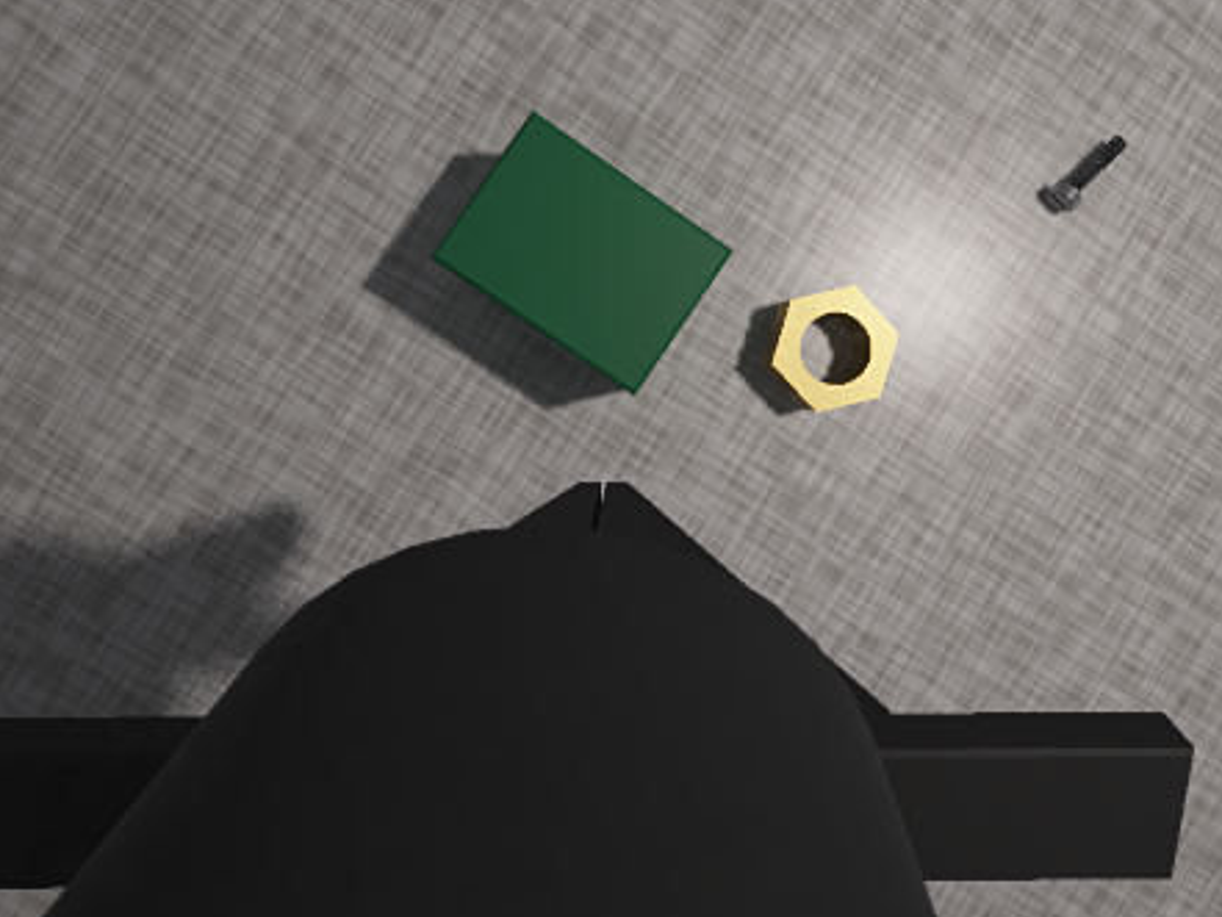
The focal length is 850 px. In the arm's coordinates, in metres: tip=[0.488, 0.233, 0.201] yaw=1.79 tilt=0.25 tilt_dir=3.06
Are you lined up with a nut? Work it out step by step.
Nut: pixel (863, 361)
Spot straight below the gripper: (602, 428)
Error right in the image: about 0.089 m
Error up in the image: about 0.023 m
Image right, in the arm's axes = (cos(yaw), sin(yaw)) = (cos(1.79), sin(1.79)) = (-0.217, 0.976)
Image up, in the arm's axes = (-sin(yaw), cos(yaw)) = (-0.976, -0.217)
Move = error right * image right + error up * image up = 0.089 * (-0.217, 0.976) + 0.023 * (-0.976, -0.217) = (-0.042, 0.082) m
Goal = tip + move = (0.488, 0.233) + (-0.042, 0.082) = (0.446, 0.315) m
Length of the move = sqrt((-0.042)^2 + 0.082^2) = 0.092 m
Lined up (within 0.02 m)? 0.092 >= 0.02, so no
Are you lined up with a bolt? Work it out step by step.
Bolt: pixel (1082, 178)
Spot straight below the gripper: (602, 428)
Error right in the image: about 0.171 m
Error up in the image: about 0.089 m
Image right, in the arm's axes = (cos(yaw), sin(yaw)) = (cos(1.79), sin(1.79)) = (-0.217, 0.976)
Image up, in the arm's axes = (-sin(yaw), cos(yaw)) = (-0.976, -0.217)
Move = error right * image right + error up * image up = 0.171 * (-0.217, 0.976) + 0.089 * (-0.976, -0.217) = (-0.124, 0.148) m
Goal = tip + move = (0.488, 0.233) + (-0.124, 0.148) = (0.364, 0.381) m
Length of the move = sqrt((-0.124)^2 + 0.148^2) = 0.193 m
Lined up (within 0.02 m)? 0.193 >= 0.02, so no
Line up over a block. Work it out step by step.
Block: pixel (583, 253)
Spot straight below the gripper: (602, 428)
Error right in the image: about -0.005 m
Error up in the image: about 0.054 m
Image right, in the arm's axes = (cos(yaw), sin(yaw)) = (cos(1.79), sin(1.79)) = (-0.217, 0.976)
Image up, in the arm's axes = (-sin(yaw), cos(yaw)) = (-0.976, -0.217)
Move = error right * image right + error up * image up = -0.005 * (-0.217, 0.976) + 0.054 * (-0.976, -0.217) = (-0.052, -0.017) m
Goal = tip + move = (0.488, 0.233) + (-0.052, -0.017) = (0.436, 0.216) m
Length of the move = sqrt((-0.052)^2 + (-0.017)^2) = 0.055 m
Already lined up (within 0.02 m)? 0.055 >= 0.02, so no
